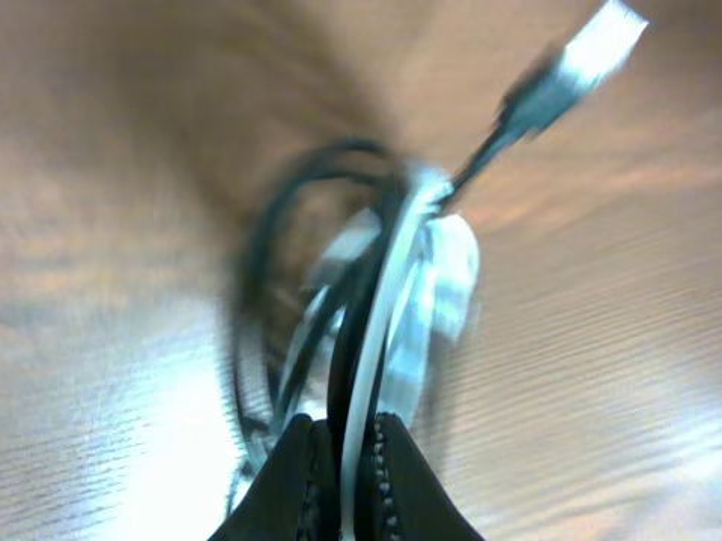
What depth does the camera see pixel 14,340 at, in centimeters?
approx. 17.8 cm
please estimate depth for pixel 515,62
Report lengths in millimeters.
approx. 241 mm
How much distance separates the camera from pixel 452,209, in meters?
approx. 0.236 m
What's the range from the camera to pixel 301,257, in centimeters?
approx. 21.2 cm
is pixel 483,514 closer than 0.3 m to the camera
yes
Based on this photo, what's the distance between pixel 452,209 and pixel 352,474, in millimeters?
approx. 171 mm
